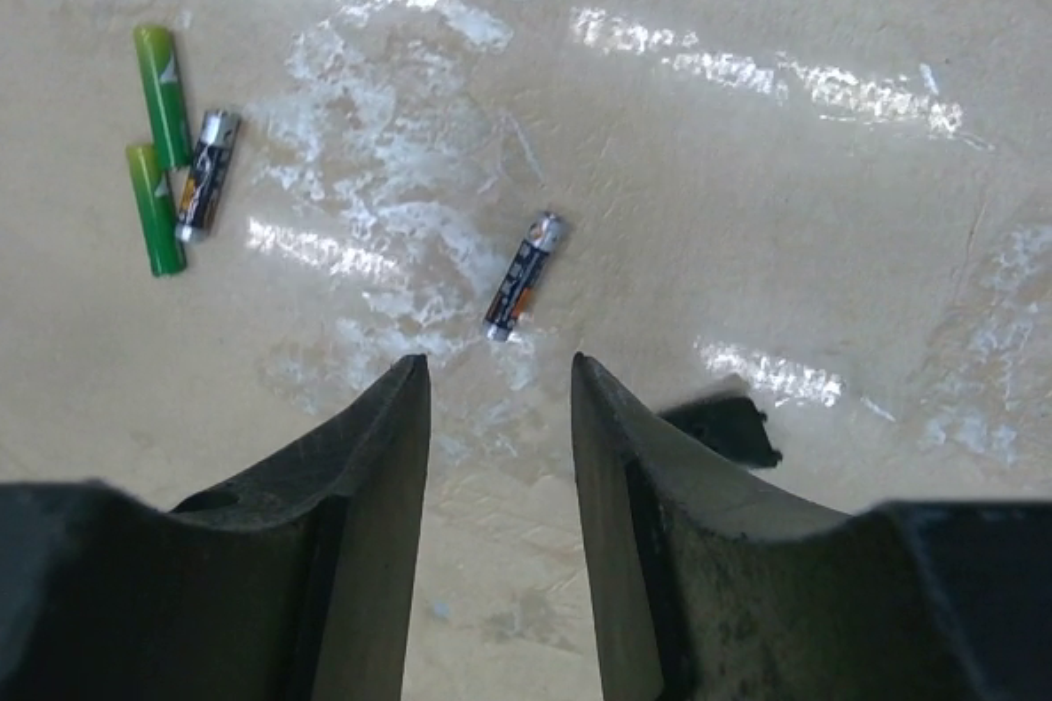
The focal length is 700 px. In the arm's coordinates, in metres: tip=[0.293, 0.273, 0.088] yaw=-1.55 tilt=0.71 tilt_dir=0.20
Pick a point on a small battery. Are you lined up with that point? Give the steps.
Small battery: pixel (549, 228)
Spot straight below the gripper: (536, 301)
Offset right in the image ≈ 0.005 m
Offset up in the image ≈ 0.025 m
Image right, in the arm's axes = (cos(yaw), sin(yaw)) = (cos(-1.55), sin(-1.55)) = (0.021, -1.000)
Image up, in the arm's axes = (-sin(yaw), cos(yaw)) = (1.000, 0.021)
Move = offset right × image right + offset up × image up = 0.005 × (0.021, -1.000) + 0.025 × (1.000, 0.021) = (0.025, -0.004) m
Goal = tip + move = (0.293, 0.273) + (0.025, -0.004) = (0.318, 0.269) m
Distance to move = √(0.025² + (-0.004)²) = 0.025 m
Lined up (within 0.02 m)? 0.025 ≥ 0.02, so no
